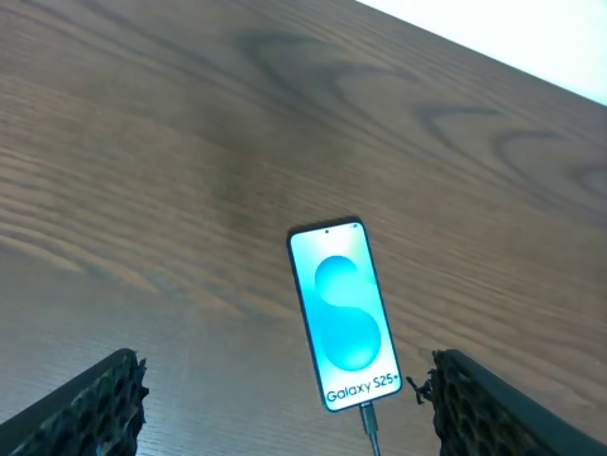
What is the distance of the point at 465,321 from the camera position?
40.7cm

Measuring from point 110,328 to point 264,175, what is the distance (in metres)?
0.184

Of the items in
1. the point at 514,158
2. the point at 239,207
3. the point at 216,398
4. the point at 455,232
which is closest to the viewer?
the point at 216,398

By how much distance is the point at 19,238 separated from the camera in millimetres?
313

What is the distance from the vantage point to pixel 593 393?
43.1 cm

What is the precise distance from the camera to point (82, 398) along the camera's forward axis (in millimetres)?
72

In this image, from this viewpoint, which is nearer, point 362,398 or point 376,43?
point 362,398

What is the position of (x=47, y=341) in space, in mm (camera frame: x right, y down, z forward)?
(-198, 87, 305)

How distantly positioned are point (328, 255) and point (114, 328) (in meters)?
0.188

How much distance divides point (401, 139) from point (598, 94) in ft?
0.903

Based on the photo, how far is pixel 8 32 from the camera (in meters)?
0.340

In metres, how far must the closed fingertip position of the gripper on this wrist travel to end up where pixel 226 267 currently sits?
0.266

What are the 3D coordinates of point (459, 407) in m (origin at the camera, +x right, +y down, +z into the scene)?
(0.031, 0.036, 0.083)

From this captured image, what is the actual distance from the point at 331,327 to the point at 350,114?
0.209 meters

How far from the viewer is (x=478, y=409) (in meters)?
0.076

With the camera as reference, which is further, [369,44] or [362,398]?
[369,44]

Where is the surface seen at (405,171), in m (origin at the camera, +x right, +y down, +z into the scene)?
(0.102, -0.057, 0.420)

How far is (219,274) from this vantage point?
0.351m

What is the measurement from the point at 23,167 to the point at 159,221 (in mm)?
117

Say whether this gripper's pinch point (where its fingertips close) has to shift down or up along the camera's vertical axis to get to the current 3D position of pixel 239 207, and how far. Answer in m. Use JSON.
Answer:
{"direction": "up", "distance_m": 0.053}

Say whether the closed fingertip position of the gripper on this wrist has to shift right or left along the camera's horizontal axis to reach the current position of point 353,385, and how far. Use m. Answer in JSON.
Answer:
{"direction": "right", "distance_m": 0.048}

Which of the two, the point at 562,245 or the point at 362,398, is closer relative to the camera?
the point at 362,398

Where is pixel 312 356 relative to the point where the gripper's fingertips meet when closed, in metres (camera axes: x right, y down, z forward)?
(0.013, 0.077, 0.262)

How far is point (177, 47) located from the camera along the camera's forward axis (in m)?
0.379

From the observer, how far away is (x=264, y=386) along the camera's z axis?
1.126 ft

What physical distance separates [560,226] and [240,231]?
1.152 ft

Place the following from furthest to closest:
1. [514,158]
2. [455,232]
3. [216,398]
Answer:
[514,158] → [455,232] → [216,398]
